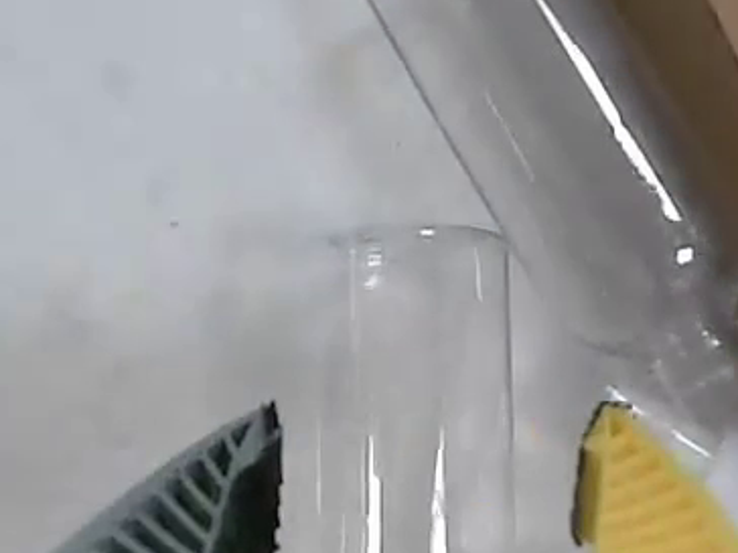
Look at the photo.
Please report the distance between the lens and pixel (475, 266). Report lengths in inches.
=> 7.7 inches.
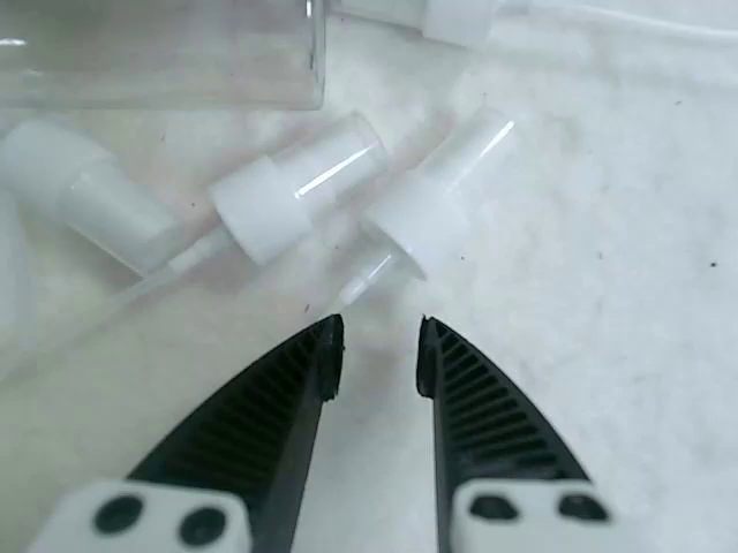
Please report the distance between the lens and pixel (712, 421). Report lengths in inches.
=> 5.6 inches.
